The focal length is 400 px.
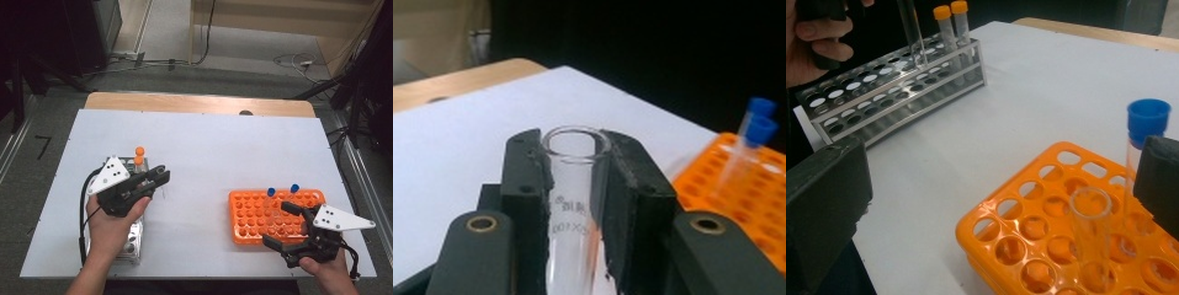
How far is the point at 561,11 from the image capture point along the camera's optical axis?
1.49 meters

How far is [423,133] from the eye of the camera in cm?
41.9

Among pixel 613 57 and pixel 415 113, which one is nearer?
pixel 415 113

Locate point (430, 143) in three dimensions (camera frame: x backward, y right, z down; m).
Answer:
(-0.409, -0.172, -0.005)

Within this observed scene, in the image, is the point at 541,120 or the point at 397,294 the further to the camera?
the point at 541,120

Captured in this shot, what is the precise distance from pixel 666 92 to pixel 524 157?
1.23m

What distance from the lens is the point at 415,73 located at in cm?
206.1

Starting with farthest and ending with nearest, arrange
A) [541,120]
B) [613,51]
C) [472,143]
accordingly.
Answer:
1. [613,51]
2. [541,120]
3. [472,143]

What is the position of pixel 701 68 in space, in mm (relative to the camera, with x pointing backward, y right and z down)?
(-1196, 313, -226)

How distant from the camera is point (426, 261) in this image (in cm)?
27.7

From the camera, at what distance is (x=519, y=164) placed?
90mm

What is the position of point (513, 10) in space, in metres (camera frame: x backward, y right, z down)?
(-1.480, -0.287, -0.520)

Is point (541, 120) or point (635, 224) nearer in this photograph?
point (635, 224)

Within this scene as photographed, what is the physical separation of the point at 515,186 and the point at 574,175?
0.01 meters

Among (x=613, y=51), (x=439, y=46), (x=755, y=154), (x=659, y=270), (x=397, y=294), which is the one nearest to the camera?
(x=397, y=294)

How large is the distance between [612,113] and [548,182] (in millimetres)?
489

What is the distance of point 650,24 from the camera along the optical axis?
1.27 metres

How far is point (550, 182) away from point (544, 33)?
152.7cm

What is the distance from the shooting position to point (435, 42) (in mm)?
1788

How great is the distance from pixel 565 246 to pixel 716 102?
1.16 metres

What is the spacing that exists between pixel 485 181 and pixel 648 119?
28.7cm

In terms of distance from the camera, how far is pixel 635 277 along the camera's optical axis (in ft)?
0.29

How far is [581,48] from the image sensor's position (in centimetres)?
146.8
